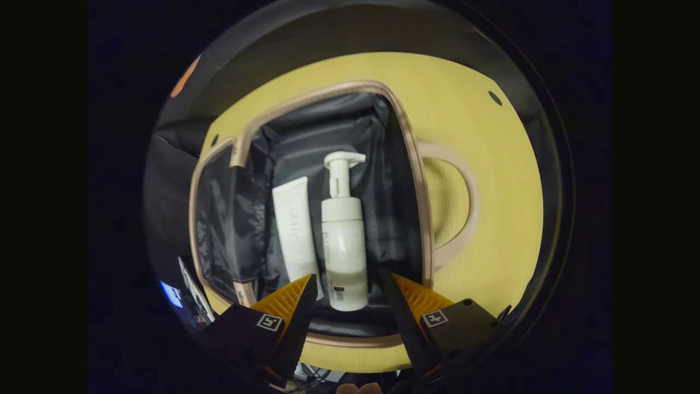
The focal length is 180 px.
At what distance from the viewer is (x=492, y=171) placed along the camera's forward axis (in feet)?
0.592

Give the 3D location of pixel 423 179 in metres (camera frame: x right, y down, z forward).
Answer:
(0.057, -0.030, 0.128)

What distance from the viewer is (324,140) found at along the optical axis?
218 mm

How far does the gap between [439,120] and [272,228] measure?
29.7cm

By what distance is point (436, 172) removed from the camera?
209 millimetres

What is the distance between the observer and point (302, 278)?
0.441ft

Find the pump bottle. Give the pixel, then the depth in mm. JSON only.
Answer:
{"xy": [343, 246], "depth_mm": 155}

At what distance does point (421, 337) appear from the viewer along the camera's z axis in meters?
0.060

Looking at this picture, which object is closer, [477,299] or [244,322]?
[244,322]

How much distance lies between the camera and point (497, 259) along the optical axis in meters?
0.172

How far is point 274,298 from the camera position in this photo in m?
0.100

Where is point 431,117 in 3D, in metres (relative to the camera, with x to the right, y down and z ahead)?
(0.121, -0.158, 0.207)

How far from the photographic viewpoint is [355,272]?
0.154 m

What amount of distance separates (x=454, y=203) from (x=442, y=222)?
1.28 inches

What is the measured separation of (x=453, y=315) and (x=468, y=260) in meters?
0.156

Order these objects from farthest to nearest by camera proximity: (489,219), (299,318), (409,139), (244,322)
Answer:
(489,219), (409,139), (299,318), (244,322)

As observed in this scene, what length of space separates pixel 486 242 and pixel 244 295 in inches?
12.65

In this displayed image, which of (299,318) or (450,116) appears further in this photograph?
(450,116)
